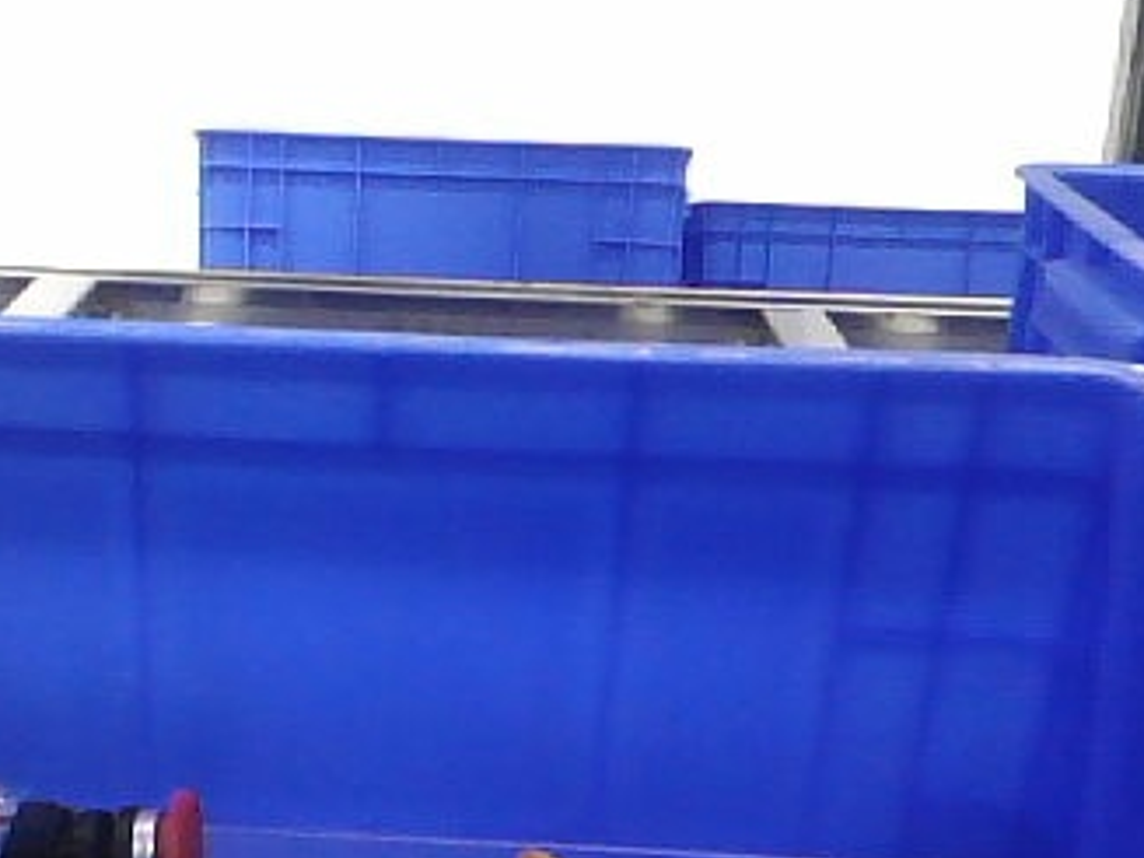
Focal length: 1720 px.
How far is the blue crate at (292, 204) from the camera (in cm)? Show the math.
Real size: about 41.3 cm
Opposite edges: (205, 199), (681, 217)
Size in pixels = sqrt((681 - 205)^2 + (217 - 199)^2) = 476 px
Depth = focal length * real size / size in pixels = 1720 * 41.3 / 476 = 149.2 cm
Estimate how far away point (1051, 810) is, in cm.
50.3
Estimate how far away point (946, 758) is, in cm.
51.4
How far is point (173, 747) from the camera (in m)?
0.53
